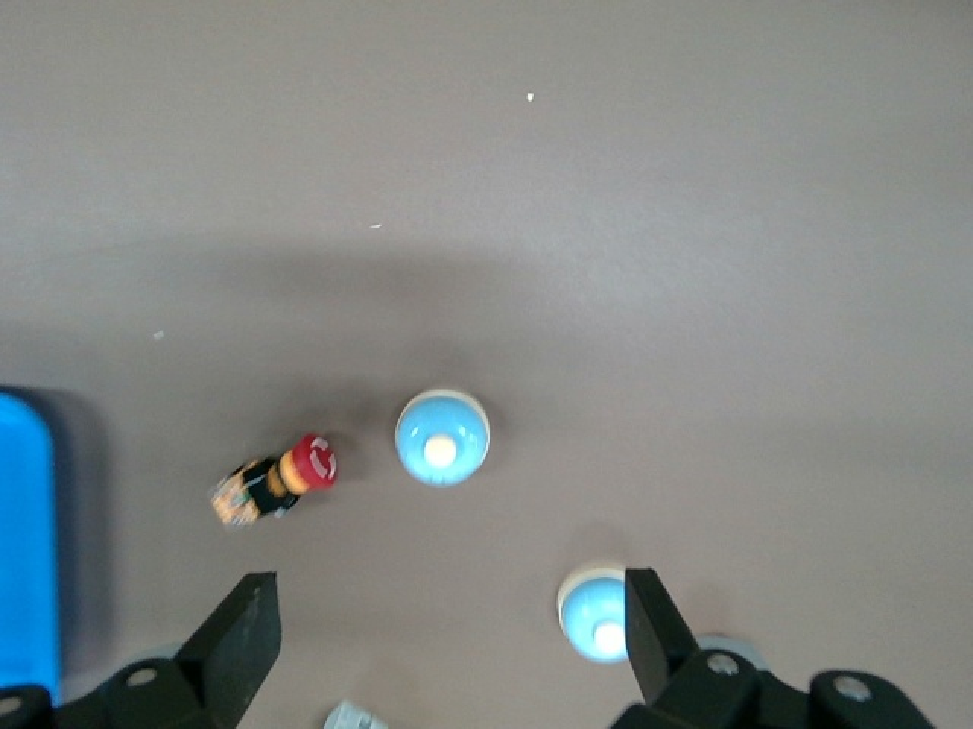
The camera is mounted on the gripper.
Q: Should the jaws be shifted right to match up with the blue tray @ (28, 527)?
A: no
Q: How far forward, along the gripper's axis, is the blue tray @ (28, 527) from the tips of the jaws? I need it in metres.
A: about 0.257 metres
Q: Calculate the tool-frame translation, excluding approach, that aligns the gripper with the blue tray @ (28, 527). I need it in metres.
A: left: 0.325 metres / down: 0.088 metres
